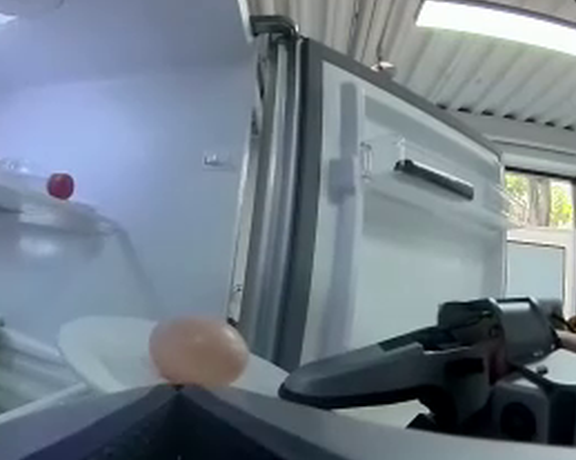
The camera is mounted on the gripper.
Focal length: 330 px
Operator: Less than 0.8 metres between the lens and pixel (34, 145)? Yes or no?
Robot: yes
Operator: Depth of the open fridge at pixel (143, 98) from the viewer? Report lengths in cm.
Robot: 38.4 centimetres
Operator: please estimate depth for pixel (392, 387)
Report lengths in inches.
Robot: 6.6 inches
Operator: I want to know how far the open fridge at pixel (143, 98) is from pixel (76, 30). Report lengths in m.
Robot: 0.120 metres
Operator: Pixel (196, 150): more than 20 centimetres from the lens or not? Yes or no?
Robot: yes
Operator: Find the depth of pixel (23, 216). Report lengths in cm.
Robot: 35.5 centimetres
